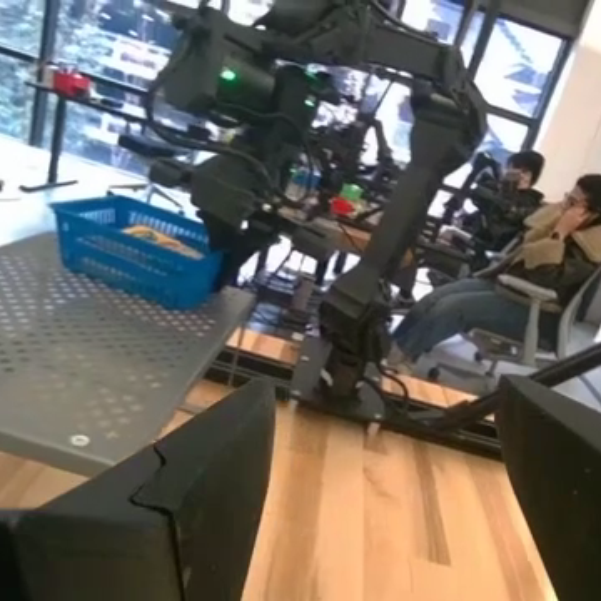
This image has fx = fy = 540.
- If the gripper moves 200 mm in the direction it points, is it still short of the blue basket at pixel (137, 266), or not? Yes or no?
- yes
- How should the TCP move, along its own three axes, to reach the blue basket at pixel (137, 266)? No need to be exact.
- left: 20 cm; down: 8 cm; forward: 37 cm
